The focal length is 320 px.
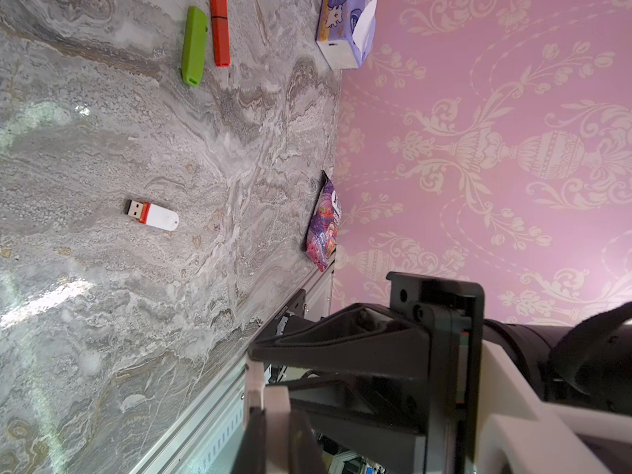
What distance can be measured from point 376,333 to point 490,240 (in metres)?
0.67

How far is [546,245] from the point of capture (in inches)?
27.41

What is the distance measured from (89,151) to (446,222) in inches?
27.28

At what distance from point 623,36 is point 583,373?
0.64m

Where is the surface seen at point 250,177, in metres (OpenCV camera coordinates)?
(-0.086, -0.071, 0.413)

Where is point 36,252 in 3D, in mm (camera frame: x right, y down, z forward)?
(-177, 9, 187)

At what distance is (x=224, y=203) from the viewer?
0.37 m

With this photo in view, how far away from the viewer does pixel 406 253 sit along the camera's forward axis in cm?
80.1

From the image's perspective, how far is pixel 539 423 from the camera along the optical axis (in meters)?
0.10

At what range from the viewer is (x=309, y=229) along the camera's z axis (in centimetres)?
63.4

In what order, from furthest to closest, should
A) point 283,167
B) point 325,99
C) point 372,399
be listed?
point 325,99 > point 283,167 > point 372,399

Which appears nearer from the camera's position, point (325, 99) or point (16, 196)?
point (16, 196)

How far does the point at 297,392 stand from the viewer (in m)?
0.16

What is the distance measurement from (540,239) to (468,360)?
0.66 meters

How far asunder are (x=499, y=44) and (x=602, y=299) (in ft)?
1.61

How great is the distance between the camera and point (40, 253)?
189 millimetres

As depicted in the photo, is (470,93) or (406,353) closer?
(406,353)

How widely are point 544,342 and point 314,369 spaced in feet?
0.42

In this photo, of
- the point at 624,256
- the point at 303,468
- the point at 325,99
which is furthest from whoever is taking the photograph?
the point at 624,256

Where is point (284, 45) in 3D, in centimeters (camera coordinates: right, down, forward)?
(-4.5, -23.7, 43.3)

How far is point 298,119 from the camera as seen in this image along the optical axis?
1.683 feet

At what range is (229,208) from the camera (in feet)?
1.25

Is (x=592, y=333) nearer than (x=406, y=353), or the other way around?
(x=406, y=353)
